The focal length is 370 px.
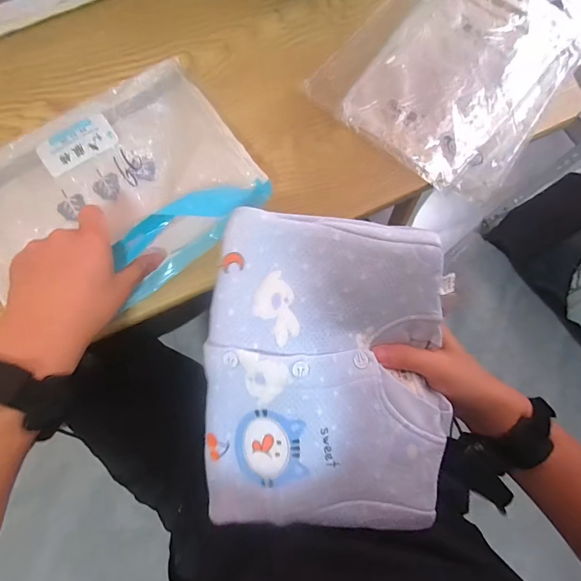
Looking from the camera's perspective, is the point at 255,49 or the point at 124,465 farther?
the point at 124,465

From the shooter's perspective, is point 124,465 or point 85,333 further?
point 124,465

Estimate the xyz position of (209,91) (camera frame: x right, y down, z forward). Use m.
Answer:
(-0.095, -0.232, 0.422)

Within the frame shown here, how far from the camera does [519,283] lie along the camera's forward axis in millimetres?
1104

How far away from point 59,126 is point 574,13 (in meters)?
0.629

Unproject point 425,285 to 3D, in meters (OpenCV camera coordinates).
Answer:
(0.112, -0.005, 0.304)

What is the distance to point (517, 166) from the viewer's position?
1211 mm

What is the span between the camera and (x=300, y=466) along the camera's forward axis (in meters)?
0.294

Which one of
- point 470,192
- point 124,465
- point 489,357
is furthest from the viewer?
point 489,357

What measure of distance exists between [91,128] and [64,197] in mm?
84

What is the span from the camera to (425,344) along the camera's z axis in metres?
0.328

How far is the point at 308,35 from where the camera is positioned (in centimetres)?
45.0

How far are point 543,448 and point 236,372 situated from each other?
27.3 cm

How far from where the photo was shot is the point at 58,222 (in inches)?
15.40

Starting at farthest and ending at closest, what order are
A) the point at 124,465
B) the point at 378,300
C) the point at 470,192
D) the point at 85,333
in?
the point at 124,465, the point at 470,192, the point at 378,300, the point at 85,333

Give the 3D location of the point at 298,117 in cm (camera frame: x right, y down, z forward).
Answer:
(0.9, -20.1, 42.3)

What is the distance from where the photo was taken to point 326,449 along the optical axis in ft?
0.956

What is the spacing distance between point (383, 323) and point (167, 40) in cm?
43.8

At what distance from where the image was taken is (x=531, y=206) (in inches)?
41.09

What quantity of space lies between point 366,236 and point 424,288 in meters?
0.066

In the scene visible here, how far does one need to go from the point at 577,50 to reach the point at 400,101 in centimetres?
22.8

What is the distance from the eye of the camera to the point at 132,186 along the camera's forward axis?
399 millimetres

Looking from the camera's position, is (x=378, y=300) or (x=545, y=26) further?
(x=545, y=26)
